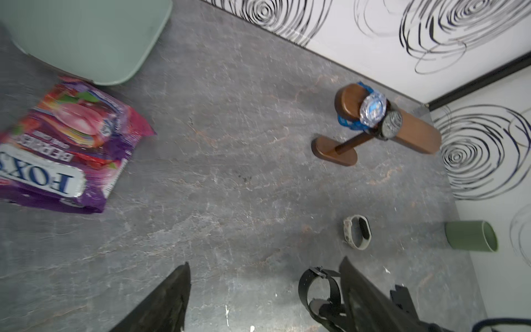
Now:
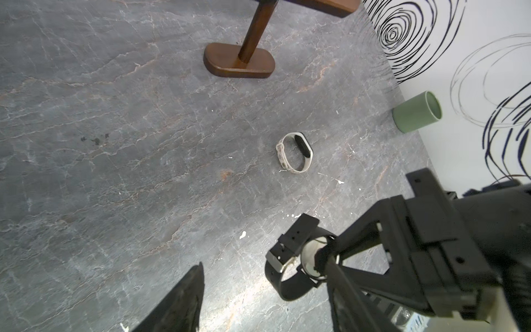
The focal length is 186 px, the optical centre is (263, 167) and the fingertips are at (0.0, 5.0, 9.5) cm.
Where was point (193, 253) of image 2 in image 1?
[274, 278]
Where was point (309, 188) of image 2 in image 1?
[361, 265]
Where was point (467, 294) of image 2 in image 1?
out of view
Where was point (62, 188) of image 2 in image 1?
[223, 202]
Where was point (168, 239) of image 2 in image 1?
[263, 260]
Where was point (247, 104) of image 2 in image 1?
[331, 182]
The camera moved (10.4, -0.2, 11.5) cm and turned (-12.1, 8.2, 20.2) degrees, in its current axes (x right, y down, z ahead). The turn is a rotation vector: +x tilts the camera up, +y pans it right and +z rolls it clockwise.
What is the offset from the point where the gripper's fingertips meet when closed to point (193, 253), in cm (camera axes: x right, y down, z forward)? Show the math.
In image 1: (274, 278)
Lens distortion: small
Without the rotation = (274, 278) rotated by (12.1, -8.2, -20.2) degrees = (275, 225)
Parallax in x = 275 − 193 = 82 px
Pixels from centre = 275 − 263 = 12 px
Depth = (focal length × move right − pixels from centre × move ahead) ÷ parallax = (186 × 10.4 − 12 × 11.5) ÷ 82 = (1934.4 − 138) ÷ 82 = 1796.4 ÷ 82 = 21.9 cm
Right of the camera ≈ -8.3 cm
Down from the camera ≈ 9.5 cm
From the fingertips = (right, down, depth) − fingertips = (-8.3, 9.5, 21.9) − (0.0, 5.0, 9.5) = (-8.3, 4.5, 12.4) cm
Between the fingers? no
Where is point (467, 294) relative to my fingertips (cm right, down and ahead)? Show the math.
In image 1: out of view, so can't triangulate
Depth by eye ≈ 9.0 cm
Right of the camera ≈ 9.9 cm
Down from the camera ≈ 5.7 cm
From the fingertips = (right, down, depth) − fingertips = (9.9, 5.7, 9.0) − (0.0, 5.0, 9.5) = (9.9, 0.7, -0.5) cm
Between the fingers? no
